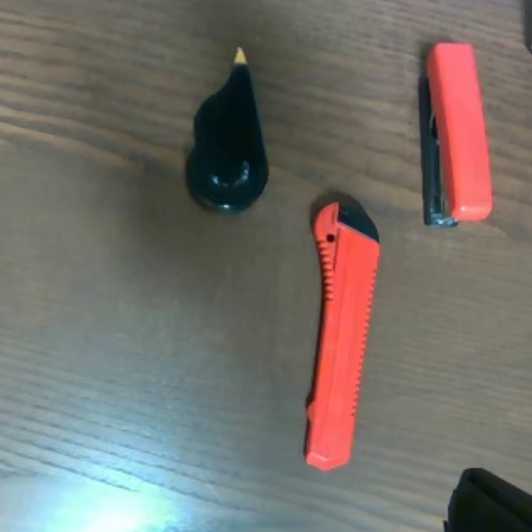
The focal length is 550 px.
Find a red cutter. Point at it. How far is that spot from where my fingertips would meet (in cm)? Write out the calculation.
Where the fingertips would meet: pixel (187, 497), depth ≈ 9.5 cm
Red cutter: pixel (347, 236), depth ≈ 30.6 cm
Forward = object depth - fingertip depth = 30.6 - 9.5 = 21.1 cm
Right of the fingertips ≈ 8.8 cm
Down from the fingertips ≈ -7.1 cm
Straight-line distance = √(forward² + right² + down²) = √(21.1² + 8.8² + (-7.1)²) = 23.9 cm
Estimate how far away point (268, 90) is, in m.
0.328
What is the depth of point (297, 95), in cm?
32.8
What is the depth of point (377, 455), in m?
0.313
